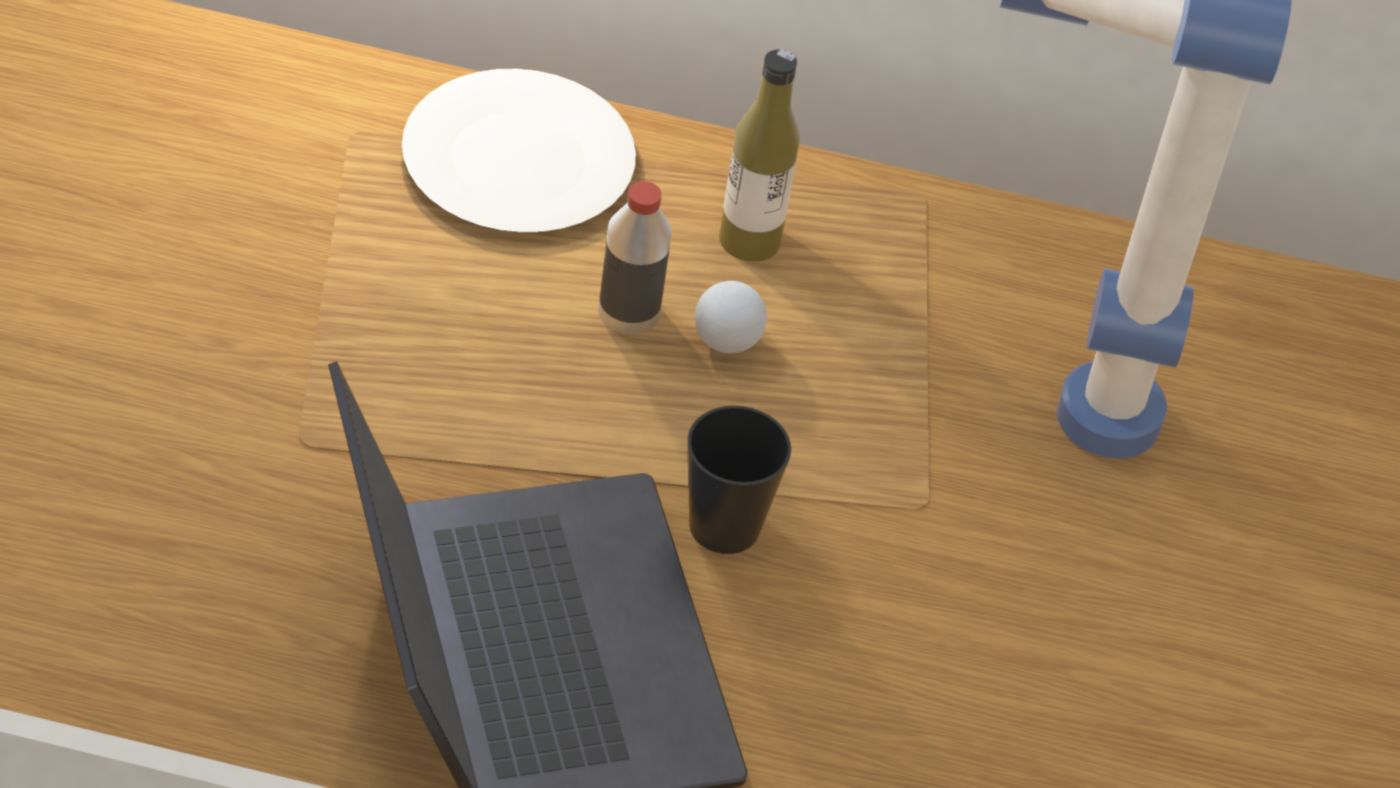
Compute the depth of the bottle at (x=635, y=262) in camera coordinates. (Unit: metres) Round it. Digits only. 2.9
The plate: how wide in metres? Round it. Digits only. 0.2
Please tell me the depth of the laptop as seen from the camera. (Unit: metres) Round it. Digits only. 2.7
